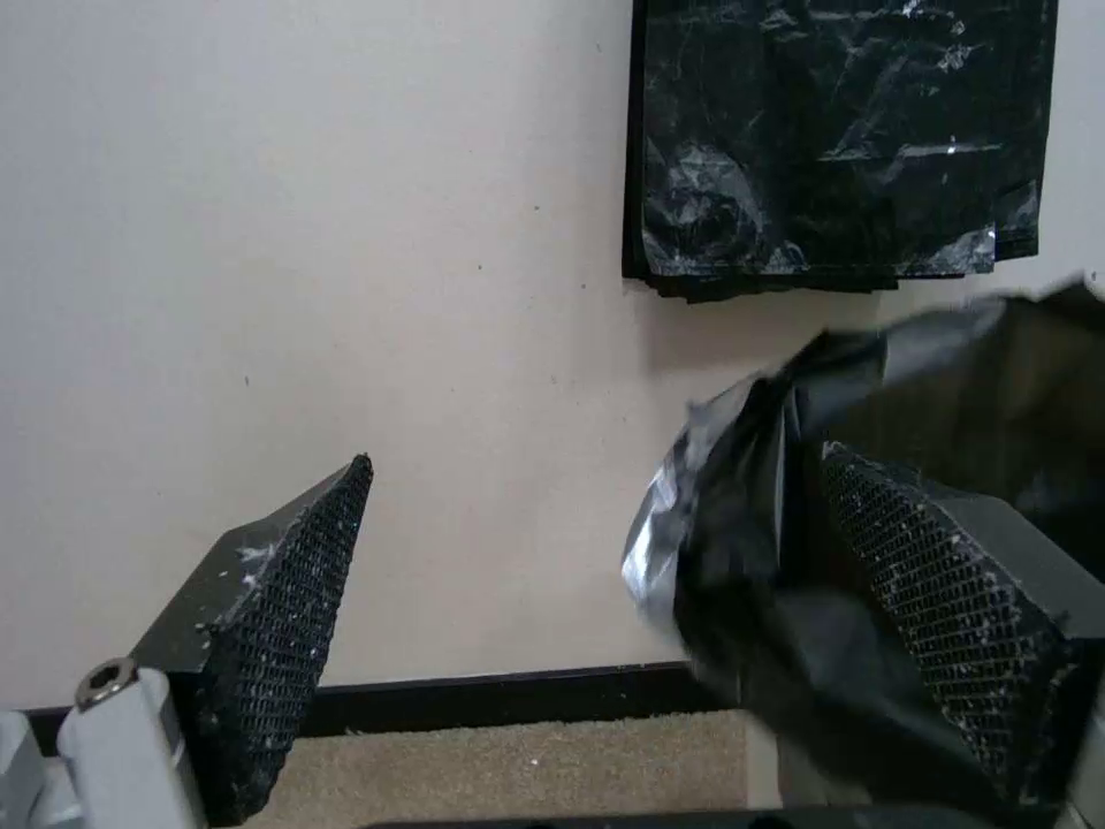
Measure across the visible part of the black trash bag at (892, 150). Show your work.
Physical size ≈ 34.7 cm
Edge pixels: (629, 150), (1044, 150)
Size in pixels = 1044 - 629 = 415 px
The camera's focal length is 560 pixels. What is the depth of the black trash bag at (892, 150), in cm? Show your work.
Distance = focal length * physical size / size in pixels = 560 * 34.7 / 415 = 46.8 cm
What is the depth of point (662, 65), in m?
0.46
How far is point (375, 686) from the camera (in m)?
0.68
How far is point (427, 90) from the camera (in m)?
0.53
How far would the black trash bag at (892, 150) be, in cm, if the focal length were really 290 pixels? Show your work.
Distance = focal length * physical size / size in pixels = 290 * 34.7 / 415 = 24.2 cm
